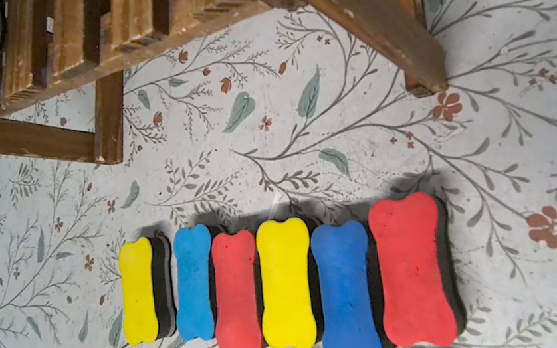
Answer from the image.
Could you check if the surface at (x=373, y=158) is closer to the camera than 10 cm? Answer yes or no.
no

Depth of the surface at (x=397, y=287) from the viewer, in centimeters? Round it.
Around 23 cm.

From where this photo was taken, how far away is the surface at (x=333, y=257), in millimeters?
Around 252 mm.

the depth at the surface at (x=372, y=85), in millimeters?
Around 271 mm.

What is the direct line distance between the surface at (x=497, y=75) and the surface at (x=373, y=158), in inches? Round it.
They're about 3 in apart.

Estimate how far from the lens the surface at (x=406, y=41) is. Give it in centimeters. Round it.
About 19 cm from the camera.

